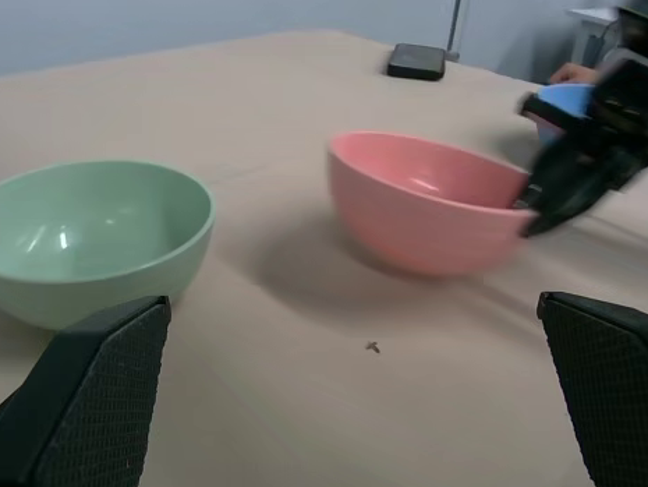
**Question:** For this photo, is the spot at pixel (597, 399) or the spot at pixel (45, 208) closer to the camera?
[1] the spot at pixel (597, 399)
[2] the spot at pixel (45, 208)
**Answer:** 1

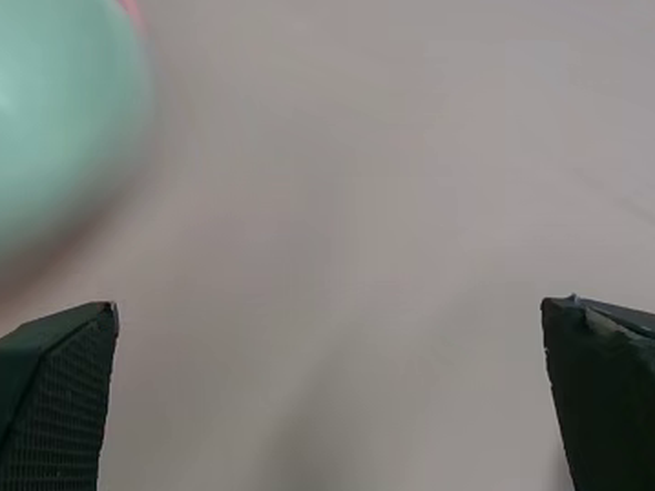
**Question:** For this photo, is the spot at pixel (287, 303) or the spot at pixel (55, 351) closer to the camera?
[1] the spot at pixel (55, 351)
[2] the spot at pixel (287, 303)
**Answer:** 1

